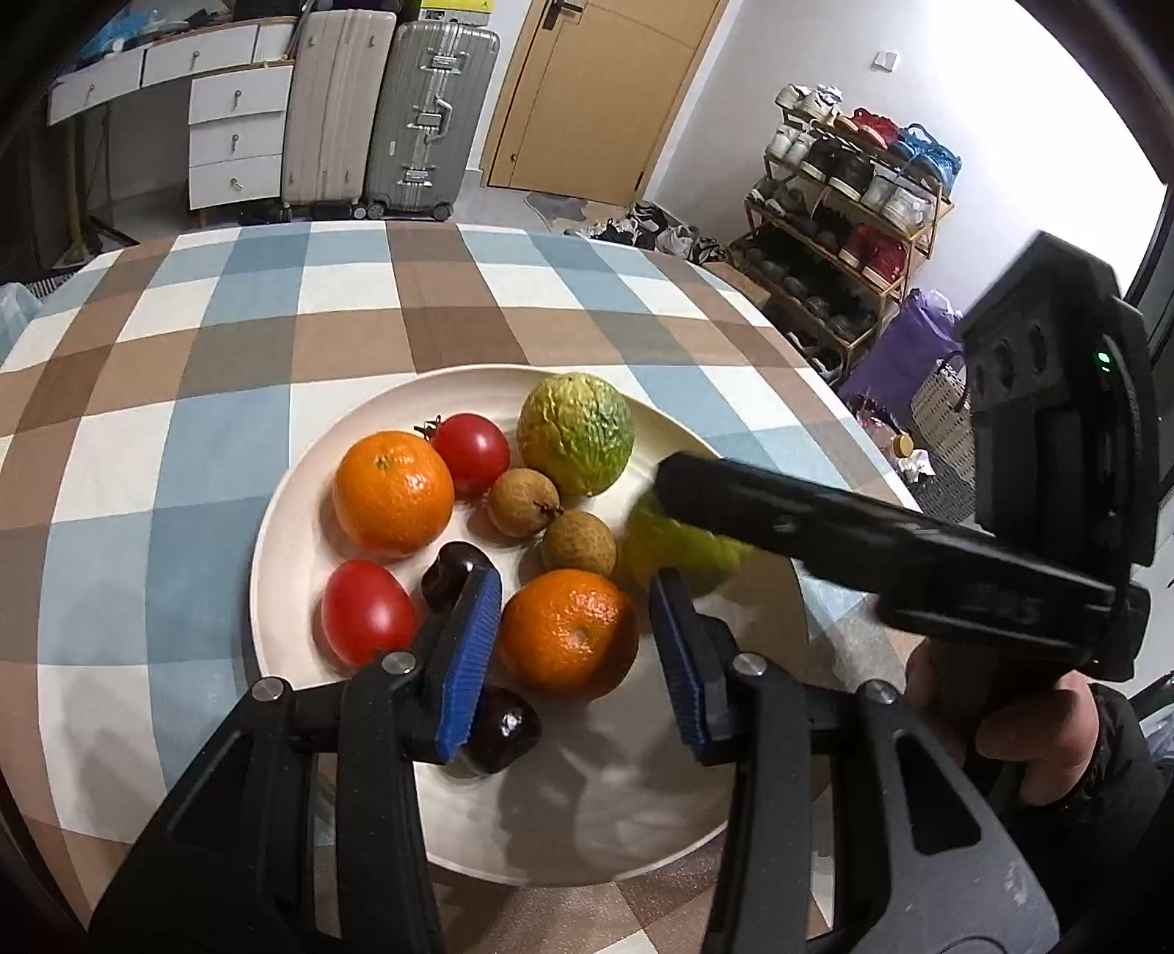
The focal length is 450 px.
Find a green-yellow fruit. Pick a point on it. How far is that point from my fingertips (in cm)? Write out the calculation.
Where the fingertips would meet: pixel (575, 577), depth ≈ 13.1 cm
Green-yellow fruit: pixel (577, 435), depth ≈ 16.2 cm
Ahead = object depth - fingertip depth = 16.2 - 13.1 = 3.1 cm
Right of the fingertips ≈ 0.1 cm
Down from the fingertips ≈ -4.3 cm
Total distance = sqrt(ahead^2 + right^2 + down^2) = sqrt(3.1^2 + 0.1^2 + (-4.3)^2) = 5.3 cm
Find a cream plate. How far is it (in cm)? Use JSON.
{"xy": [609, 800], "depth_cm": 11.2}
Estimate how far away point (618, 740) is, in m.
0.129
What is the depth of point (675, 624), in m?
0.091
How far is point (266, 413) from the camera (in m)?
0.169
